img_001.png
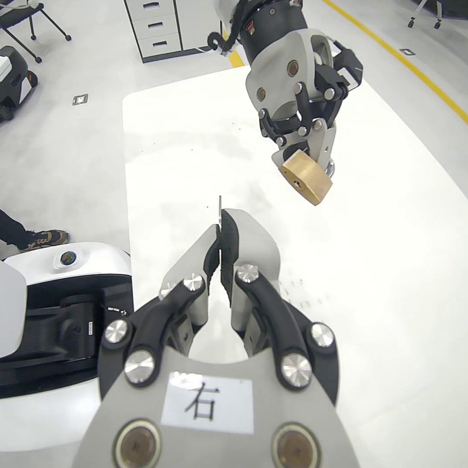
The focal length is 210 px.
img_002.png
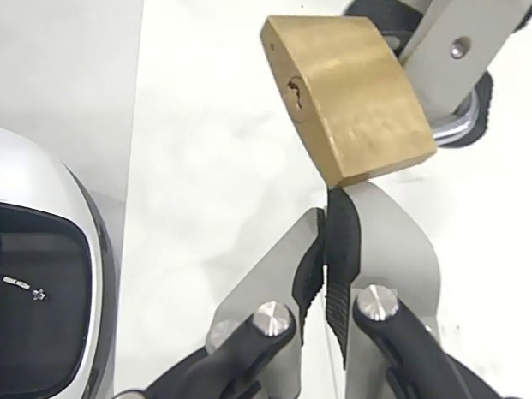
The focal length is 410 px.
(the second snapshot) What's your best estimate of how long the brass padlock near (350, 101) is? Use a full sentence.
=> Lengthwise, the brass padlock near (350, 101) comes in at around 4.7 centimetres.
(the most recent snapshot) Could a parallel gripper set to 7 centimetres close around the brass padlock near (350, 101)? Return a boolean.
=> True
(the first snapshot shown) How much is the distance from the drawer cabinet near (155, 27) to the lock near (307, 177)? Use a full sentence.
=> The real-world distance between the drawer cabinet near (155, 27) and the lock near (307, 177) is approximately 226.9 centimetres.
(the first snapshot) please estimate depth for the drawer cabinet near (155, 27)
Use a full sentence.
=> The estimated depth of the drawer cabinet near (155, 27) from the camera is 167.1 centimetres.
